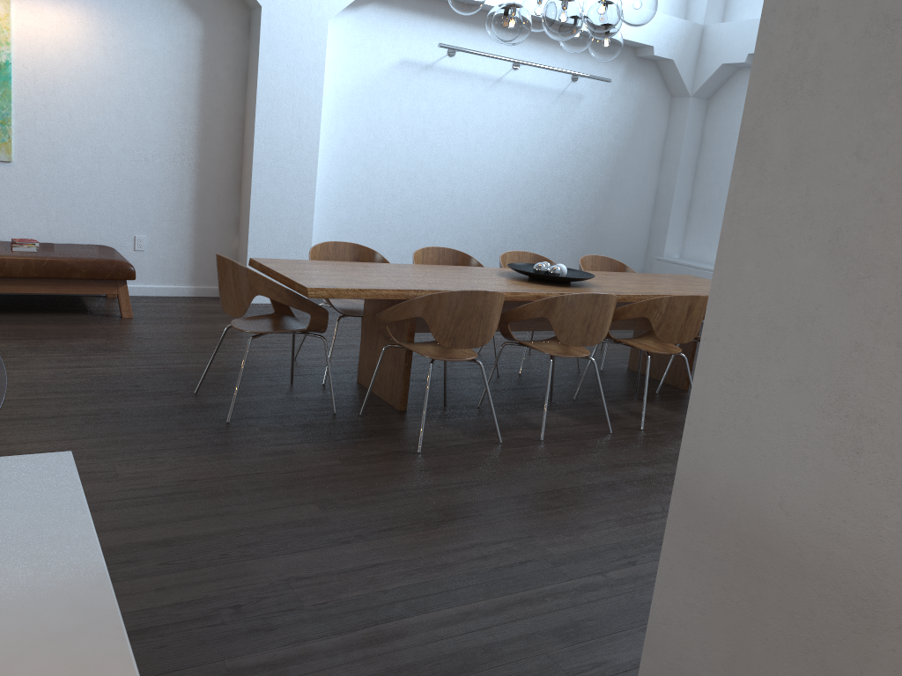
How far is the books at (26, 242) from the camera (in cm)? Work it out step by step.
Edges: (11, 241), (38, 242)
Physical span ≈ 21.6 cm
Span in the image = √((38 - 11)² + (242 - 241)²) = 27 px
Focal length ≈ 780 px
Distance = focal length · physical span / span in the image = 780 · 21.6 / 27 = 624.0 cm
